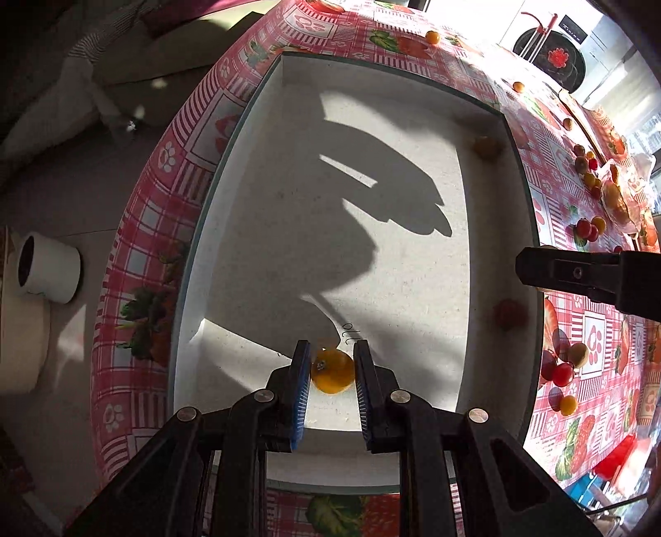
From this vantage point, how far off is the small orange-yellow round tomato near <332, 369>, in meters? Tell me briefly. The small orange-yellow round tomato near <332, 369> is at a depth of 0.115 meters.
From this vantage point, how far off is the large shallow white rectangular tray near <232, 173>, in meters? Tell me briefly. The large shallow white rectangular tray near <232, 173> is at a depth of 0.139 meters.
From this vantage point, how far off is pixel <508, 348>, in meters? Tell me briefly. Pixel <508, 348> is at a depth of 0.147 meters.
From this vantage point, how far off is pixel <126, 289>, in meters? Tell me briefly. Pixel <126, 289> is at a depth of 0.105 meters.
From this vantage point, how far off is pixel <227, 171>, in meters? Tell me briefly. Pixel <227, 171> is at a depth of 0.130 meters.
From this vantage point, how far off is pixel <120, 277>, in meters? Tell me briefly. Pixel <120, 277> is at a depth of 0.099 meters.
